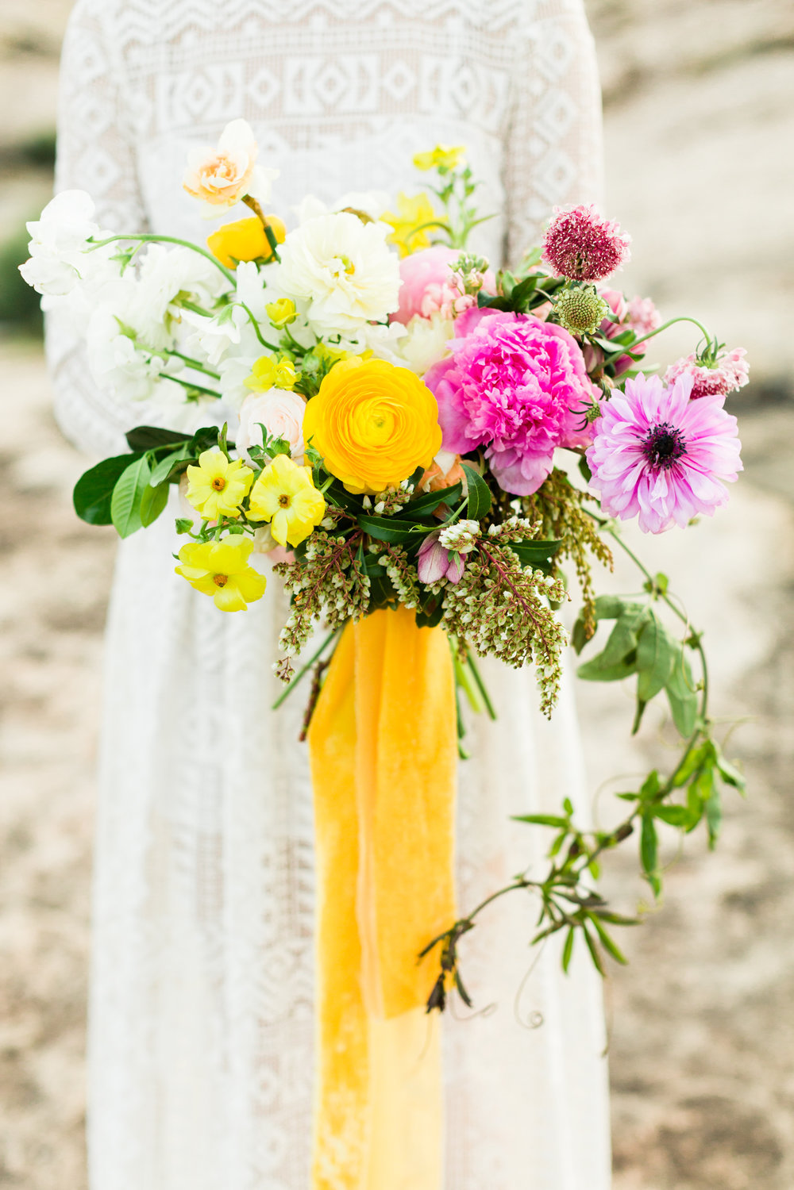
Question: Tell me if the purple anemone flower located at 663,454 would slide into a 6cm opening without touching the sides. Answer yes or no.
Answer: No

Question: Does the pink peony located at 512,394 measure wider than 7cm across? Answer yes or no.
Answer: Yes

Question: What is the maximum extent of the bridal bouquet? Tell me briefly.
Answer: About 57.4cm, I think.

